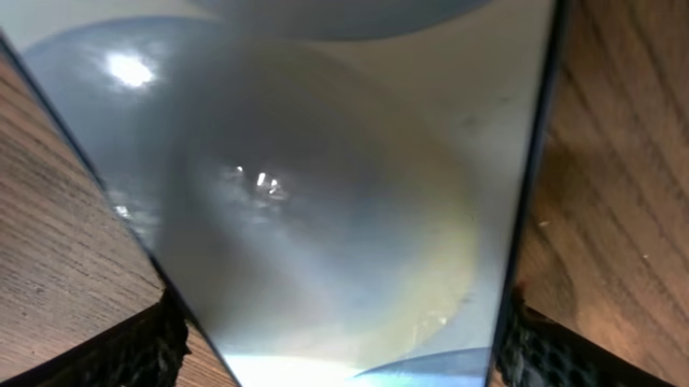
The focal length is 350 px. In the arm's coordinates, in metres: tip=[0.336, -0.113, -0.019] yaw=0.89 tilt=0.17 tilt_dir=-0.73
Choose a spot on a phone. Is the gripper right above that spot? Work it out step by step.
Phone: pixel (303, 133)
Going straight down, the gripper lands at: (341, 317)
Gap right in the image ≈ -0.008 m
Gap up in the image ≈ 0.056 m
Image right, in the arm's axes = (cos(yaw), sin(yaw)) = (cos(0.89), sin(0.89)) = (0.629, 0.777)
Image up, in the arm's axes = (-sin(yaw), cos(yaw)) = (-0.777, 0.629)
Move = gap right · image right + gap up · image up = -0.008 · (0.629, 0.777) + 0.056 · (-0.777, 0.629) = (-0.049, 0.029) m
Goal = tip + move = (0.336, -0.113) + (-0.049, 0.029) = (0.287, -0.084) m
Distance to move = √((-0.049)² + 0.029²) = 0.057 m
Lined up (within 0.02 m)? 0.057 ≥ 0.02, so no
